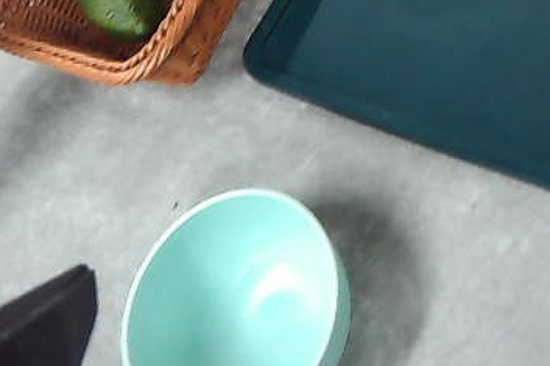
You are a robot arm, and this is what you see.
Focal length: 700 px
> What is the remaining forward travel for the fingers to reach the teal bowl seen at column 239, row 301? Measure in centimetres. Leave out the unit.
22.6
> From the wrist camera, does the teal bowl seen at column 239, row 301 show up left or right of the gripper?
left
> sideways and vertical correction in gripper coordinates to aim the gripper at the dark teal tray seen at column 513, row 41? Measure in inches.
right by 3.6, down by 1.3
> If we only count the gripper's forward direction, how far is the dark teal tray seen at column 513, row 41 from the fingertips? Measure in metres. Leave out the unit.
0.285
